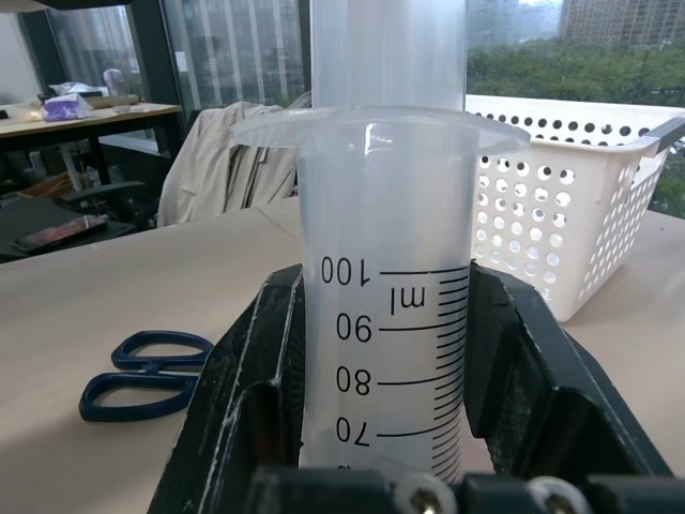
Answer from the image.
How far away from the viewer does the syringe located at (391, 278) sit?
73 millimetres.
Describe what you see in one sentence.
A black gripper holds a large, clear plastic syringe with upside-down markings over a pale table, with dark blue-handled scissors and a white basket nearby and windows in the background.
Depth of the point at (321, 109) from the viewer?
72 millimetres.
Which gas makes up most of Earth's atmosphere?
Nitrogen
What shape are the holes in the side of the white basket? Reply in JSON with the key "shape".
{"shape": "round"}
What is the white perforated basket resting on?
The white basket is resting on the pale table.
